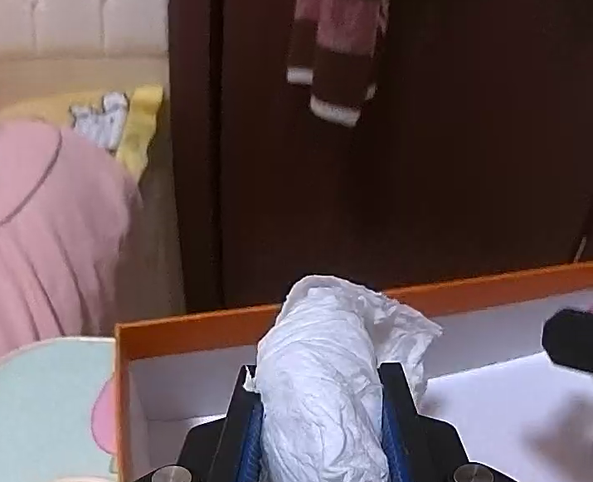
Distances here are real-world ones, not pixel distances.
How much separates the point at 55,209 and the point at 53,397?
321 mm

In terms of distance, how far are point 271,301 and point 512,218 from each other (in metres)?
0.46

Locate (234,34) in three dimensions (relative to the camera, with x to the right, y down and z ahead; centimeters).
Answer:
(-8.7, -28.4, 65.7)

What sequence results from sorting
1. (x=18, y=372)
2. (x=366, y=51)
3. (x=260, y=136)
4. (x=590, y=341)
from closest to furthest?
(x=590, y=341), (x=18, y=372), (x=366, y=51), (x=260, y=136)

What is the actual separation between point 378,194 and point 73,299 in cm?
51.6

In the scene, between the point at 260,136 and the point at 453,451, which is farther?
the point at 260,136

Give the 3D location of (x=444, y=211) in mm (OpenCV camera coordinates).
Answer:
(247, -50, 821)

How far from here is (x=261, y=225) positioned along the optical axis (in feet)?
2.77

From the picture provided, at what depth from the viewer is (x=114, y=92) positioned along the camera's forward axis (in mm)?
672

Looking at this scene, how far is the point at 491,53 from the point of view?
0.66 meters

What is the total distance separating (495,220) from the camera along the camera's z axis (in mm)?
831

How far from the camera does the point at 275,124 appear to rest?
0.73 meters

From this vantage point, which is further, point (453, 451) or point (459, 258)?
point (459, 258)

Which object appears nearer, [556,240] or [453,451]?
[453,451]

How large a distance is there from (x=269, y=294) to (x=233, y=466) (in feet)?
2.82

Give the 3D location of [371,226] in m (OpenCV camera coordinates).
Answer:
(0.126, -0.024, 0.843)

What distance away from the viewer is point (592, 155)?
74.8cm

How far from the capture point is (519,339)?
24.2 centimetres

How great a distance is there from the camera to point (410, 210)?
32.34 inches

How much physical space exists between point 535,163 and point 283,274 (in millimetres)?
477

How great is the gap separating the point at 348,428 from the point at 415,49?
0.66 meters

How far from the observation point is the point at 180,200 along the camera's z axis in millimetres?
798

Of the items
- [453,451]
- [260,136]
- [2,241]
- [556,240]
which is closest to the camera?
[453,451]
